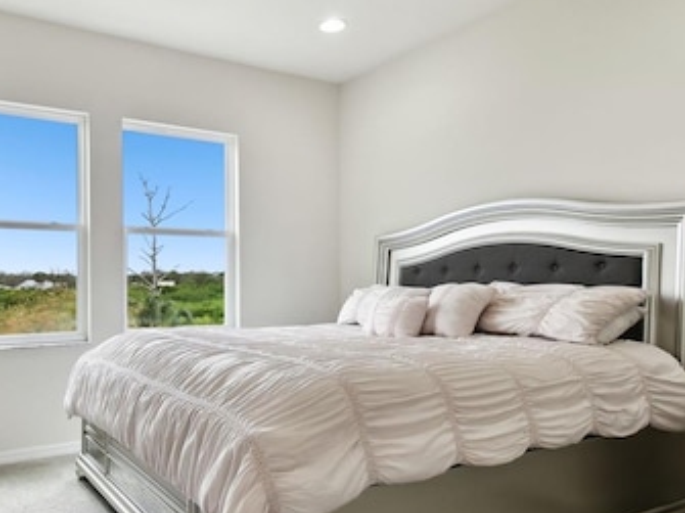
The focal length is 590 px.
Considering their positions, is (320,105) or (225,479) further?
(320,105)

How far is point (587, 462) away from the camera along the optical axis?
2303 mm

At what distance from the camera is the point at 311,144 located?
15.3 feet

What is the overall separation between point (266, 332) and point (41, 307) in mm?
1524

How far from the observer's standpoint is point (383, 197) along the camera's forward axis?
4419 mm

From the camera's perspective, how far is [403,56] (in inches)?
169

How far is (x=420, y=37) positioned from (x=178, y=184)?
1.86 metres

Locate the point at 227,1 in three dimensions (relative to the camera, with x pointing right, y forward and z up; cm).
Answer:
(-66, 332, 143)

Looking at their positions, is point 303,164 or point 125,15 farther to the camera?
point 303,164

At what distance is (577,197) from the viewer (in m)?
3.31

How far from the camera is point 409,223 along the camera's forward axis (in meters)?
4.20

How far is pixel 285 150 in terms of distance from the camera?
4.50 metres

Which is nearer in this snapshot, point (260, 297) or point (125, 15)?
point (125, 15)

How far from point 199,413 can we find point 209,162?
2.82 metres

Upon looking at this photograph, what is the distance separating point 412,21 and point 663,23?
1.33 metres

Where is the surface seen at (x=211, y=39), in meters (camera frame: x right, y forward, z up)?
(-0.87, 3.81, 1.40)

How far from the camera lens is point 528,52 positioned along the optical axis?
3.57 meters

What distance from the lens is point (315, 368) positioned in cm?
172

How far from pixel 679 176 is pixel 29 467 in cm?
359

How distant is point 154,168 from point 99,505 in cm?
223

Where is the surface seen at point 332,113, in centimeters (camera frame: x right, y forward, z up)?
(-11, 481, 113)

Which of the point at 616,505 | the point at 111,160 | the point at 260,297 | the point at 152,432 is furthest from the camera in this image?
the point at 260,297

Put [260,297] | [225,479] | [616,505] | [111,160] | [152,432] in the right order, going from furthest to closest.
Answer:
1. [260,297]
2. [111,160]
3. [616,505]
4. [152,432]
5. [225,479]
